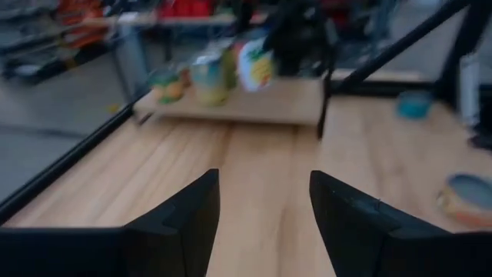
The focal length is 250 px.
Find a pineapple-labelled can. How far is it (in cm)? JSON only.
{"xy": [205, 68], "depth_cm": 46.5}
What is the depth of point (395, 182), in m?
0.383
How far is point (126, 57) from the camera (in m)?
3.479
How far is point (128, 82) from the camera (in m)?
3.194
